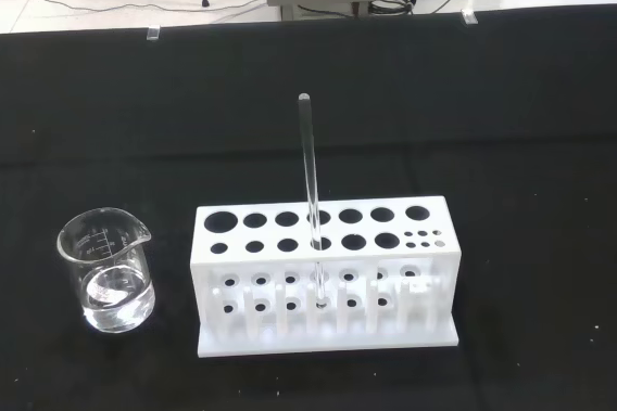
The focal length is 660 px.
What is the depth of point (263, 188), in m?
0.759
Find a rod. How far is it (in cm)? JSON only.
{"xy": [305, 101], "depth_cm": 45.3}
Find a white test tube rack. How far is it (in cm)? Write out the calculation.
Pixel: (389, 258)
Edges: (194, 282), (458, 270)
Span in the image = √((458 - 194)² + (282 - 270)²) = 264 px
Actual span ≈ 22.6 cm
Depth = focal length × actual span / span in the image = 660 × 22.6 / 264 = 56.5 cm
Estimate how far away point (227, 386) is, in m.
0.565
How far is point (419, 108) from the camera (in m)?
0.869
